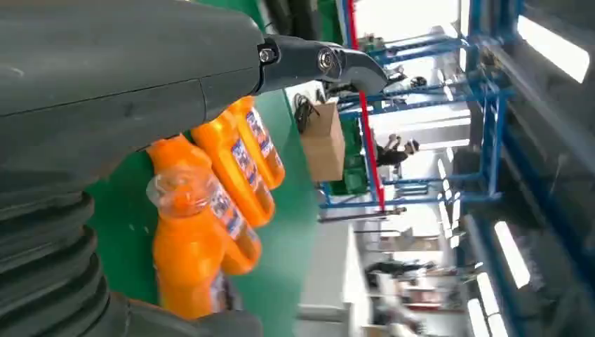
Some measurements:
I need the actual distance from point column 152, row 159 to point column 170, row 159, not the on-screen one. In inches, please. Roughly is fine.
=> About 1 inch
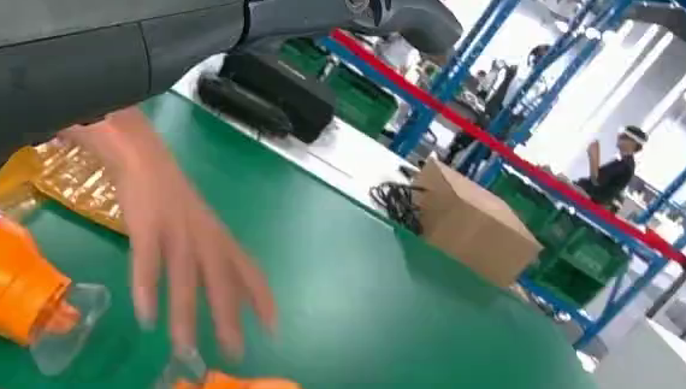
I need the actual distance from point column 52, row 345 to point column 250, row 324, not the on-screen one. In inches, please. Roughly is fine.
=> About 7 inches
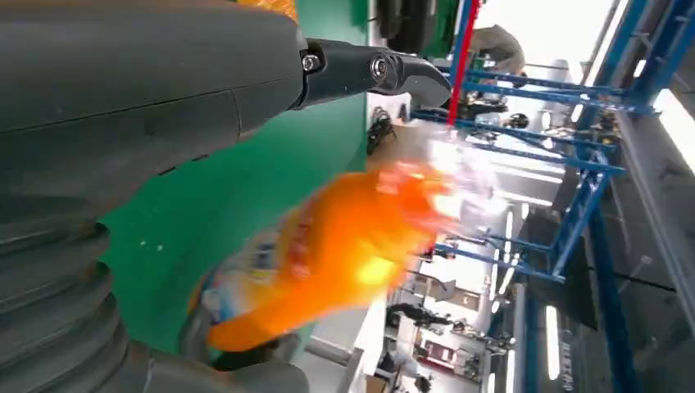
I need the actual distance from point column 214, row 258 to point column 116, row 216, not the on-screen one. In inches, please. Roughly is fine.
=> About 6 inches
